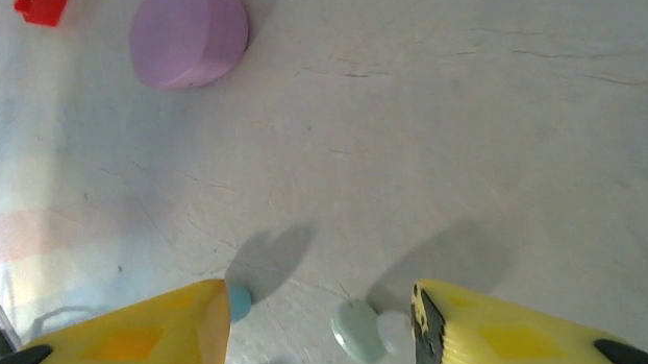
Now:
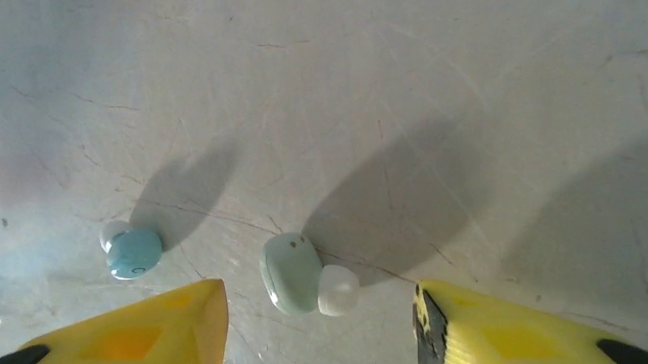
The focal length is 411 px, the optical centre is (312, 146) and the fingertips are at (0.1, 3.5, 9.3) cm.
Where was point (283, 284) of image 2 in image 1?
[350, 338]
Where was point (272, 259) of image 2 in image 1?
[340, 317]
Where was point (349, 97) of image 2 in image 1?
[401, 196]
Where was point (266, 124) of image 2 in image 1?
[336, 210]
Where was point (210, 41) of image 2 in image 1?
[293, 143]
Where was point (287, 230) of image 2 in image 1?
[353, 296]
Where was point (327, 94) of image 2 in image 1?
[384, 192]
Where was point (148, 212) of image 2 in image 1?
[240, 271]
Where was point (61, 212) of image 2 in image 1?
[168, 264]
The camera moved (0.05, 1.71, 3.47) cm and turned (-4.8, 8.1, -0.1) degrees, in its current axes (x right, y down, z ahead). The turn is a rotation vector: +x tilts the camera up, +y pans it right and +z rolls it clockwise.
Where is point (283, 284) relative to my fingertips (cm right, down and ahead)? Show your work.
In image 1: (350, 338)
Lens distortion: small, but the parallax is too slight for a reliable depth
Estimated depth ≈ 10.3 cm
Right of the camera = (x − centre x) × depth ÷ focal length = (283 − 312) × 10.3 ÷ 411 = -0.7 cm
Down from the camera = (y − centre y) × depth ÷ focal length = (284 − 146) × 10.3 ÷ 411 = 3.5 cm
Offset = (right, down, depth) − fingertips = (-0.7, 3.5, 10.3) − (0.1, 3.5, 9.3) = (-0.8, 0.0, 1.0) cm
Between the fingers? maybe
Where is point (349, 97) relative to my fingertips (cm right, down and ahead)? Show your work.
In image 1: (401, 196)
Lens distortion: small
With the camera's turn undone = (401, 196) rotated by (4.8, -8.1, 0.1) degrees = (341, 161)
Parallax in y = 161 − 97 = 64 px
Pixels from centre = 161 − 146 = 15 px
Depth = (focal length × move down − pixels from centre × move ahead) ÷ parallax = (411 × 1.71 − 15 × 3.47) ÷ 64 = (702.81 − 52.05) ÷ 64 = 650.76 ÷ 64 = 10.2 cm
Right of the camera = (x − centre x) × depth ÷ focal length = (349 − 312) × 10.2 ÷ 411 = 0.9 cm
Down from the camera = (y − centre y) × depth ÷ focal length = (97 − 146) × 10.2 ÷ 411 = -1.2 cm
Offset = (right, down, depth) − fingertips = (0.9, -1.2, 10.2) − (0.1, 3.5, 9.3) = (0.8, -4.7, 0.9) cm
Between the fingers? no
